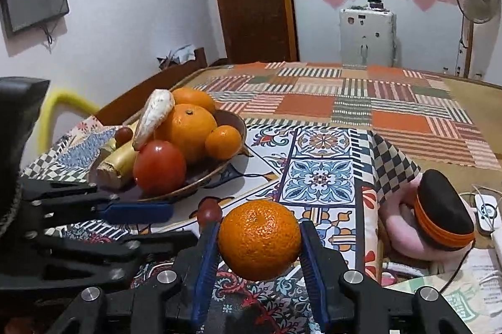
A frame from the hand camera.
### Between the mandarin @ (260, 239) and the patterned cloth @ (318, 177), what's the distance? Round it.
About 15 cm

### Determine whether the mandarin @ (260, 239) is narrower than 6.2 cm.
Yes

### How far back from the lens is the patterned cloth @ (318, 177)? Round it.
About 24 cm

